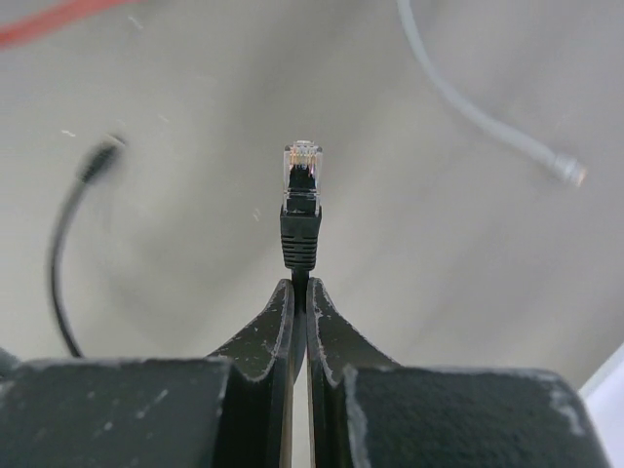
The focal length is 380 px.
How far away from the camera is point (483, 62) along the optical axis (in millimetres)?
314

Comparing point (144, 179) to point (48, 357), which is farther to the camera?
point (48, 357)

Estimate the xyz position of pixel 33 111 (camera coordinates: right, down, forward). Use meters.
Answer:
(-0.227, -0.102, 0.308)

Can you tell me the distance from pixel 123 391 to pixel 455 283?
343 millimetres

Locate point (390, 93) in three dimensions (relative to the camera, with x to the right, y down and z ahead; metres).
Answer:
(0.065, -0.119, 0.315)

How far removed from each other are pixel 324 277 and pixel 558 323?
22.6 cm

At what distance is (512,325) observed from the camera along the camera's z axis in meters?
0.353

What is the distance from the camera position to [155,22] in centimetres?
30.0

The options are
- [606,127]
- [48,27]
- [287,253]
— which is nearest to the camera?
[287,253]

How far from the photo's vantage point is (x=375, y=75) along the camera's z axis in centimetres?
31.2

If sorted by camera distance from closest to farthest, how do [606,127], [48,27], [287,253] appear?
[287,253] → [48,27] → [606,127]

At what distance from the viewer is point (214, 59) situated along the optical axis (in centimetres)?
30.6

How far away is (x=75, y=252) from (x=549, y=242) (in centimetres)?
41.9

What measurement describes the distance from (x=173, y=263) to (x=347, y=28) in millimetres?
244

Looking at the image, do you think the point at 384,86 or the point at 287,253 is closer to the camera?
the point at 287,253

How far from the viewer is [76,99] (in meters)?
0.307

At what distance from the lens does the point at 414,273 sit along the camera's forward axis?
1.118 feet

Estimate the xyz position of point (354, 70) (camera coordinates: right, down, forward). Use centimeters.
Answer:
(3.5, -13.6, 31.1)

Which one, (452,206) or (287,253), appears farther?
(452,206)

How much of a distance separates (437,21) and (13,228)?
1.296 feet

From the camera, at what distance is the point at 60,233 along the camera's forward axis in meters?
0.324

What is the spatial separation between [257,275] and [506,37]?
0.946 feet

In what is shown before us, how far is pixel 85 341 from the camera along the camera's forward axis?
0.341 metres
